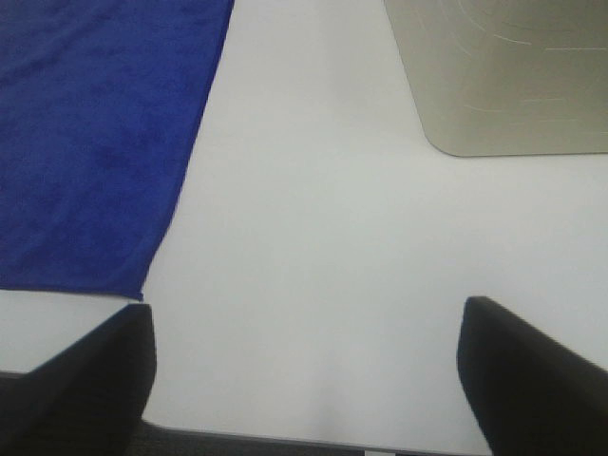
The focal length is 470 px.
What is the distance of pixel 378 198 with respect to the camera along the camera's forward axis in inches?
15.00

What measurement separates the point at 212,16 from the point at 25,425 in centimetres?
48.5

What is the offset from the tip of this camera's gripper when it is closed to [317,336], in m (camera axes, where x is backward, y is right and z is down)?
(-0.201, 0.009, 0.053)

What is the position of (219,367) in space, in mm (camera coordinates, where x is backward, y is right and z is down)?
(-309, -55, 101)

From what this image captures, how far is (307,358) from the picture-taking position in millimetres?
314

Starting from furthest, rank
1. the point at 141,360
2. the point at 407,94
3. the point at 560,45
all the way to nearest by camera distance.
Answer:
the point at 407,94
the point at 560,45
the point at 141,360

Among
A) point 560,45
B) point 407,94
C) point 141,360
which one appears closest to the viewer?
point 141,360

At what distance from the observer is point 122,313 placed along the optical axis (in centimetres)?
10.9

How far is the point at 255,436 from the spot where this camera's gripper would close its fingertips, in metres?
0.201

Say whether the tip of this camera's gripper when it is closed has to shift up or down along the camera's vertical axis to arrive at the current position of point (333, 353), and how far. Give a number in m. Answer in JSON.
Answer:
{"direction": "down", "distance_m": 0.063}

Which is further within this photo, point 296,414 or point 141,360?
point 296,414

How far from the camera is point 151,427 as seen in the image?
0.955ft

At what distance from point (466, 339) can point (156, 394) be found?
23.8 centimetres

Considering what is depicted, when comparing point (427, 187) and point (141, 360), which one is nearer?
point (141, 360)

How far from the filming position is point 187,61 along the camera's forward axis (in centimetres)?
46.0

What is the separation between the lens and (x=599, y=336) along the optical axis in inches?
12.92

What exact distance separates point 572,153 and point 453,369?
0.212 metres

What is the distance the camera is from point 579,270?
13.96 inches

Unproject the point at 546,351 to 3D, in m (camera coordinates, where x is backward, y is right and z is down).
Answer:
(-0.090, 0.045, 0.026)

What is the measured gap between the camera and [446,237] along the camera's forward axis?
36.5cm

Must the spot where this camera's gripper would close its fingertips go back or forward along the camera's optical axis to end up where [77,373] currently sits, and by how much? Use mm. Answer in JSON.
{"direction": "back", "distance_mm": 36}

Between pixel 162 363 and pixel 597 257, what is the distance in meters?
0.322

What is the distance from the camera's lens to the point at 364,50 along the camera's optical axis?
47.2 centimetres

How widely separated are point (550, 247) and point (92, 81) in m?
0.414

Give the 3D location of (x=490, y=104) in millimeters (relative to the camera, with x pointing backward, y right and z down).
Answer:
(-330, 129, -74)

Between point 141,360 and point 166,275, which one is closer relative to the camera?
point 141,360

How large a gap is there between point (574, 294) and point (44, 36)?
0.517 metres
